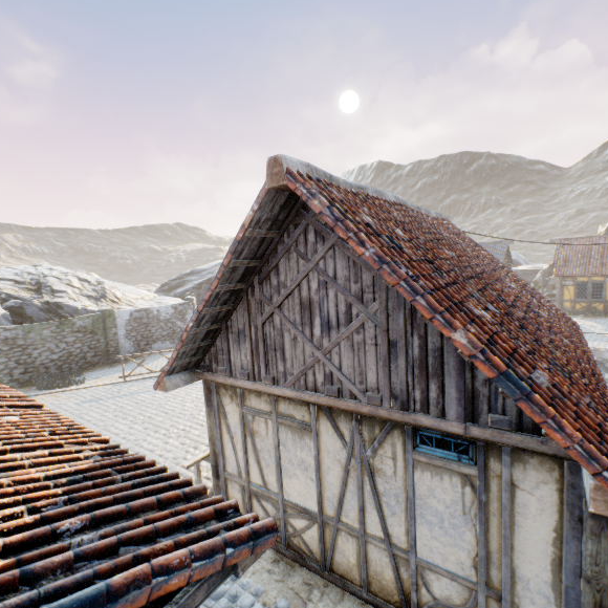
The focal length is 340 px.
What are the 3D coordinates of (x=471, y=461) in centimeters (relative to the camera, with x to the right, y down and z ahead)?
(188, 177, 378)

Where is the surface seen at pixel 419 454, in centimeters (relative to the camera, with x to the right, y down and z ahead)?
(141, 183, 408)

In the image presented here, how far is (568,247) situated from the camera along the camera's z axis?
26.7 metres

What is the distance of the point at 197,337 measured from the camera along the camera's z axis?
5302 mm

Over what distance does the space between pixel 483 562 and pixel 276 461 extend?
120 inches

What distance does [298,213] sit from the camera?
4370mm

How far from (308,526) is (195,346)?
339 cm

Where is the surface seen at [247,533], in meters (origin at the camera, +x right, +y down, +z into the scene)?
(-0.36, 1.47, 2.15)

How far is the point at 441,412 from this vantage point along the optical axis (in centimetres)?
365

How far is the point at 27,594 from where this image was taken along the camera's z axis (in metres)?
1.43

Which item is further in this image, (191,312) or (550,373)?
(191,312)

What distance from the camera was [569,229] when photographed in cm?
7554

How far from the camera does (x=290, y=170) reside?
143 inches

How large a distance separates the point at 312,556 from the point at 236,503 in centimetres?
381

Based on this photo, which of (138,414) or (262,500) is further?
(138,414)

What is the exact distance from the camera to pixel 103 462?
2969mm

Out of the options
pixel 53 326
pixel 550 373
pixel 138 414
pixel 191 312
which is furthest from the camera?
pixel 191 312

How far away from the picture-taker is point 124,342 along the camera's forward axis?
20.7m

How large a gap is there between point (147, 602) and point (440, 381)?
3.05m

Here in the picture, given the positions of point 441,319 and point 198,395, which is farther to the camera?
point 198,395

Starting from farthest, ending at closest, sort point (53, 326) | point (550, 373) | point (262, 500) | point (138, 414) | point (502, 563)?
point (53, 326), point (138, 414), point (262, 500), point (502, 563), point (550, 373)

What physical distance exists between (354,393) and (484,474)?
1631mm

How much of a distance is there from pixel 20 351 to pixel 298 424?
1807 cm
